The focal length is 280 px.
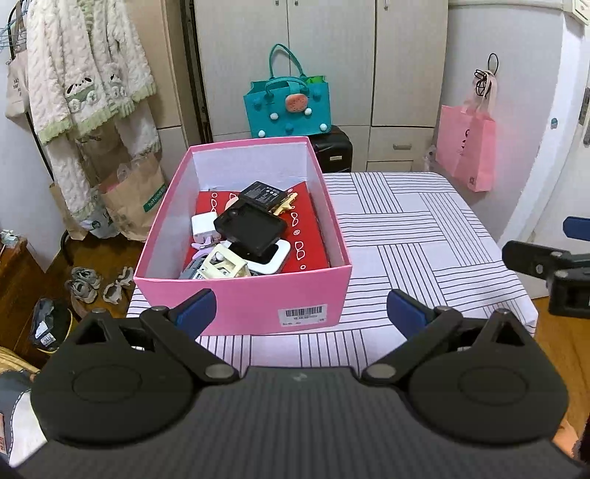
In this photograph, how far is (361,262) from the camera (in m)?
0.386

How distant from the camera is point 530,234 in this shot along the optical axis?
0.735 meters

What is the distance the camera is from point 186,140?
1235 millimetres

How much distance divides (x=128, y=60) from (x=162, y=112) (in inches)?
13.82

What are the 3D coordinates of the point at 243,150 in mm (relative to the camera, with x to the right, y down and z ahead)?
(-95, -132, 453)

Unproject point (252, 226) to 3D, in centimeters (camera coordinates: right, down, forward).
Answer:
(-6.3, -0.3, 37.4)

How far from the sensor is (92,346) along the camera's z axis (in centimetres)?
5.7

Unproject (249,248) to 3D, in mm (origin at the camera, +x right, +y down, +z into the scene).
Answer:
(-63, 27, 352)

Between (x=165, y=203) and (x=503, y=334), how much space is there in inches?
13.86

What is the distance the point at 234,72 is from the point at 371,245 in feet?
3.049

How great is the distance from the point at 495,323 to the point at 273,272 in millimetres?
281

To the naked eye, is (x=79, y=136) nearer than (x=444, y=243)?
No

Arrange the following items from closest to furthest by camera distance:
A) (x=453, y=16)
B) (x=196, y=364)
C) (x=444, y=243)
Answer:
(x=196, y=364), (x=444, y=243), (x=453, y=16)

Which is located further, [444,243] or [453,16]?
[453,16]

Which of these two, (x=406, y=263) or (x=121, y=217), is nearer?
(x=406, y=263)

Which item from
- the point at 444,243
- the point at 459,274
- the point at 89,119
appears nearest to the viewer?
the point at 459,274

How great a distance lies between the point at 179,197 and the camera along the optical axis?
372 millimetres

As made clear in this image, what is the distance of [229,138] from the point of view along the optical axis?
1150 mm

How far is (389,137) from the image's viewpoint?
1.219 metres

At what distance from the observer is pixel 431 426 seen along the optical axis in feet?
0.128

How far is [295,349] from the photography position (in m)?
0.288

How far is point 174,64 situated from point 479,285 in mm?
1334

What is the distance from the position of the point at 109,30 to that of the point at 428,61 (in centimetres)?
135.5
